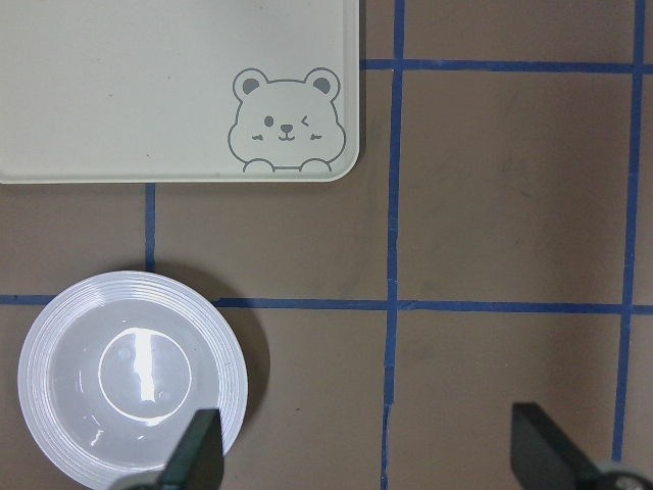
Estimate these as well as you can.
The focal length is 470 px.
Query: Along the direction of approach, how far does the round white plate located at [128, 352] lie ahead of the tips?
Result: 30.8 cm
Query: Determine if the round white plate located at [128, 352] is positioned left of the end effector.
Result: Yes
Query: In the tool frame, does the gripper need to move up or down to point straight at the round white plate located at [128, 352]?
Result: Down
